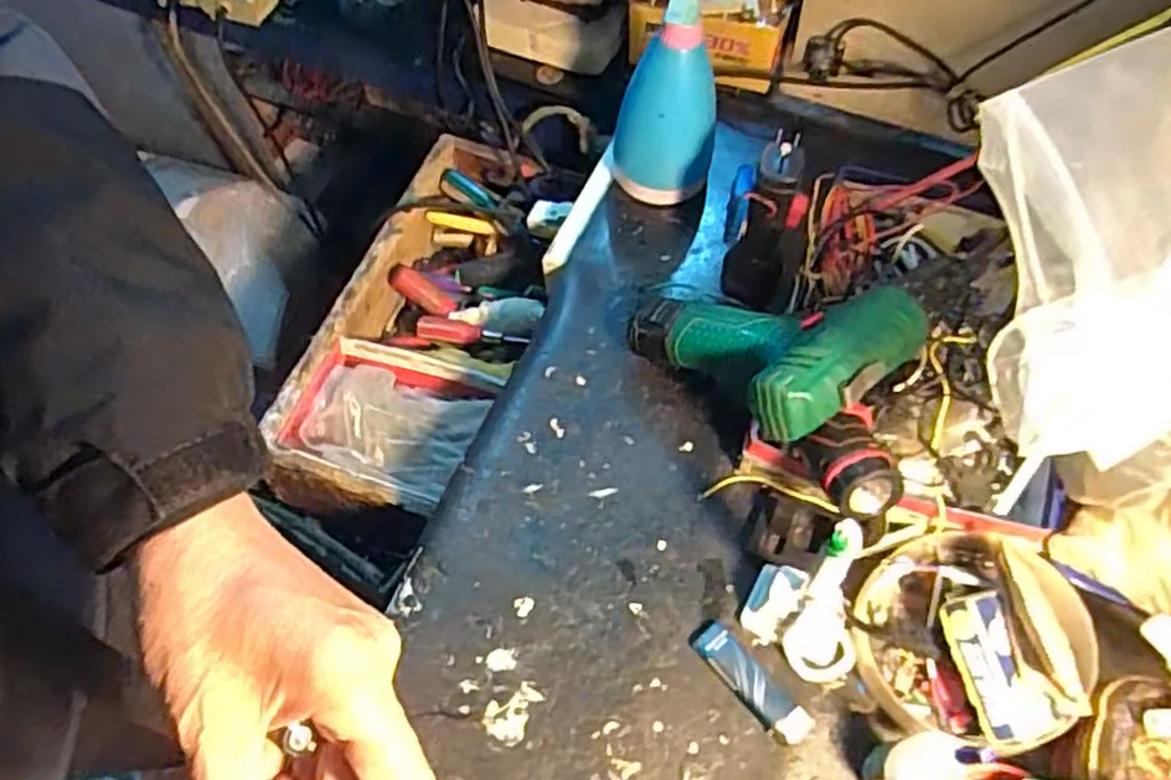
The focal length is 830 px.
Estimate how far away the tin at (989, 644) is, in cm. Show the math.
Edge pixels: (851, 644), (1098, 644)
Actual span: about 14.9 cm
Span in the image = 1098 - 851 = 247 px
Distance from the camera = focal length * actual span / span in the image = 830 * 14.9 / 247 = 50.1 cm
